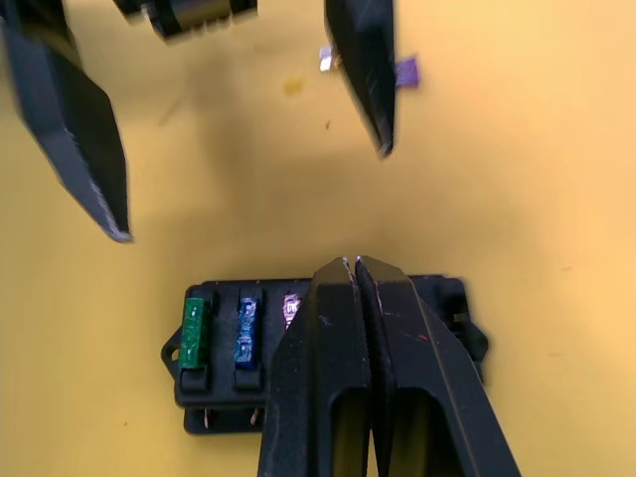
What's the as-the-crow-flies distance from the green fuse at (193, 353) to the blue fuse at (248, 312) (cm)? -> 2.0
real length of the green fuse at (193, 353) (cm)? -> 2.1
